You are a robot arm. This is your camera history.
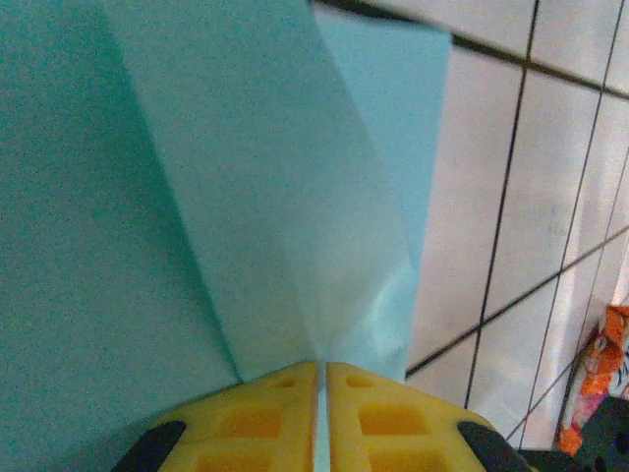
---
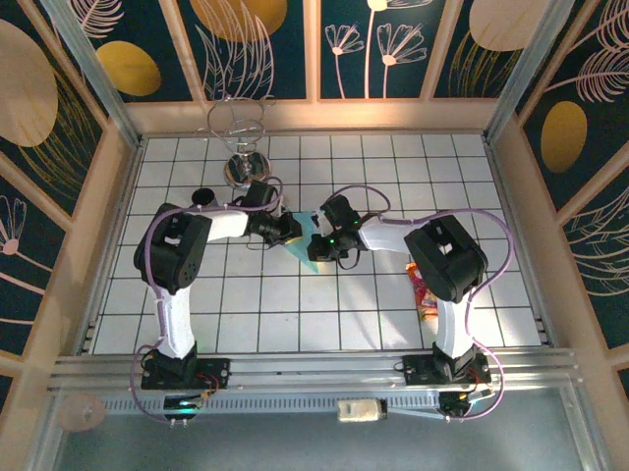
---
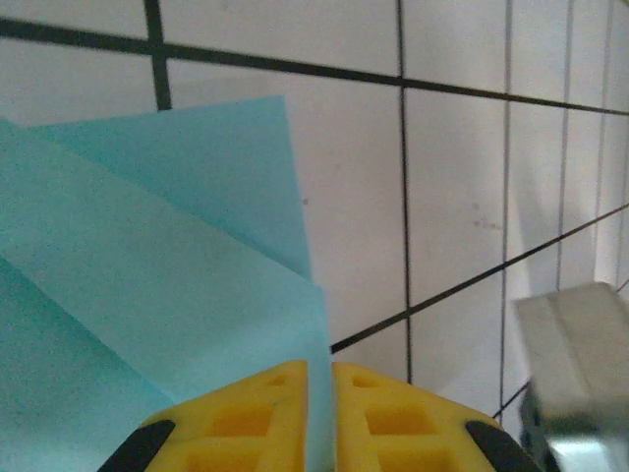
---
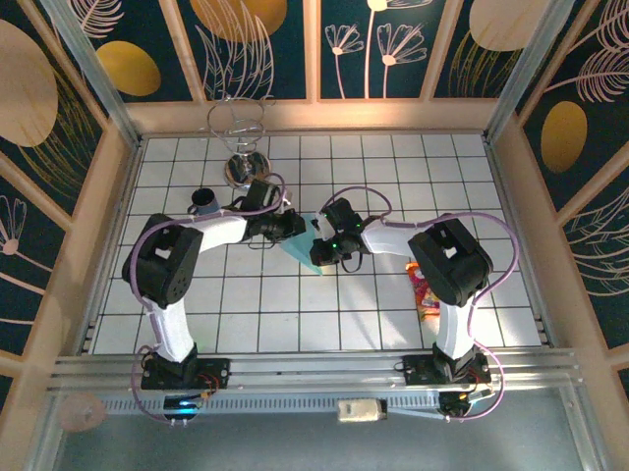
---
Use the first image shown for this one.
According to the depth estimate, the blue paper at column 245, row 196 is three inches from the camera.
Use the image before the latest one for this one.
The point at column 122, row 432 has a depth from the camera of four inches.
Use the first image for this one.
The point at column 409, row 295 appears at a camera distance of five inches.
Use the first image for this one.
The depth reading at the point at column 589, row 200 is nine inches.
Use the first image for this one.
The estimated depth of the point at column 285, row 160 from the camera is three inches.
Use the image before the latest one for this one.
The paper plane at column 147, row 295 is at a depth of four inches.
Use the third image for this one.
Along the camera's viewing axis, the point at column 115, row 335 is four inches out.
